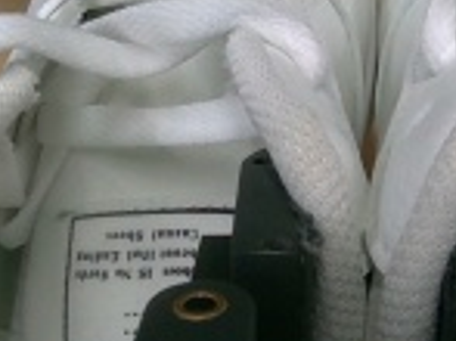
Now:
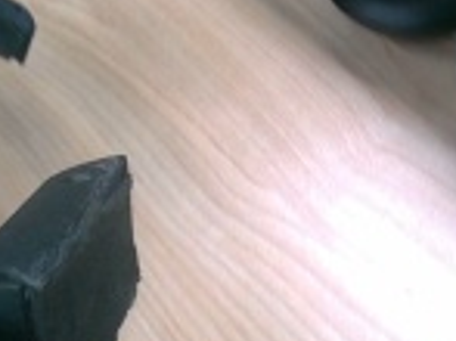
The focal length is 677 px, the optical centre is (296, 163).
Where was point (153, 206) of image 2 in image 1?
hidden
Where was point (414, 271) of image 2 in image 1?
out of view
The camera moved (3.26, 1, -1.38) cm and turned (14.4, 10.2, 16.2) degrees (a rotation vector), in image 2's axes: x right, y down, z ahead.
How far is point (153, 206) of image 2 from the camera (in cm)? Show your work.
Same point in image 1: hidden, so can't triangulate
Depth by eye ≈ 31.0 cm
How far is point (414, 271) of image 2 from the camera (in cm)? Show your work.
Same point in image 1: out of view, so can't triangulate
Depth by eye ≈ 26.3 cm
